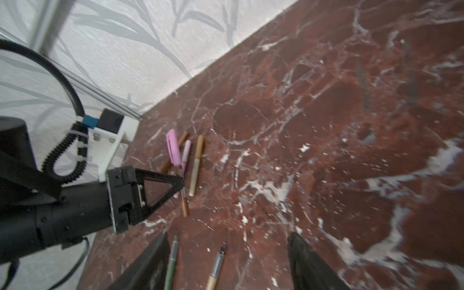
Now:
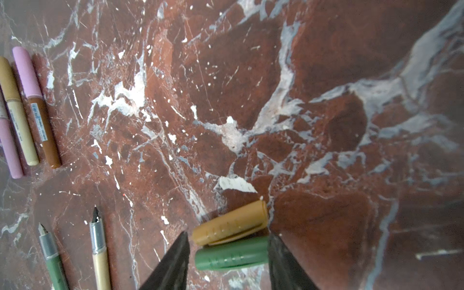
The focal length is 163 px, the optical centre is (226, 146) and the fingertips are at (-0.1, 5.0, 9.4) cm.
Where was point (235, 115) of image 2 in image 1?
[351, 239]
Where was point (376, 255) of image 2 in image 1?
out of view
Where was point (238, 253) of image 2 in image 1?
out of view
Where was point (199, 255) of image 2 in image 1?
out of view
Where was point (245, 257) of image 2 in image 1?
out of view
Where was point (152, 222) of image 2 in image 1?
[263, 278]
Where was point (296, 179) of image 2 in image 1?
out of view
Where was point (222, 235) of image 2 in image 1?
out of view
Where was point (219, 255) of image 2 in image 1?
out of view
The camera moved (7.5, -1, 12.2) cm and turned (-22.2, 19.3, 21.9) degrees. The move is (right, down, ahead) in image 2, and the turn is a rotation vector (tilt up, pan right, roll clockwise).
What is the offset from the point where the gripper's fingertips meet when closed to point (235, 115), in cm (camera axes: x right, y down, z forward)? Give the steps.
Same point in image 1: (351, 239)
Lens distortion: small
With the camera's turn undone = (351, 239) rotated by (22.2, -19.3, -21.9) degrees = (283, 129)
Shift in x = 283 - 235 = 48 px
Pixels from centre = 283 - 226 = 57 px
Depth = (focal length * move right - pixels from centre * move ahead) / shift = (163 * 7.5 - 57 * 12.2) / 48 = (1222.5 - 695.4) / 48 = 527.1 / 48 = 11.0 cm
Right of the camera: about 0.6 cm
Down from the camera: about -1.9 cm
From the fingertips = (right, down, depth) - fingertips = (0.6, -1.9, 11.0) - (-0.1, 5.0, 9.4) = (0.7, -6.9, 1.6) cm
Between the fingers? no
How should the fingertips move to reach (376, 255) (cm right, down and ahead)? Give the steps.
Same point in image 1: out of view, so can't triangulate
Estimated depth: about 8.8 cm
Right of the camera: about 8.2 cm
Down from the camera: about 5.5 cm
From the fingertips = (right, down, depth) - fingertips = (8.2, 5.5, 8.8) - (-0.1, 5.0, 9.4) = (8.3, 0.5, -0.6) cm
Between the fingers? no
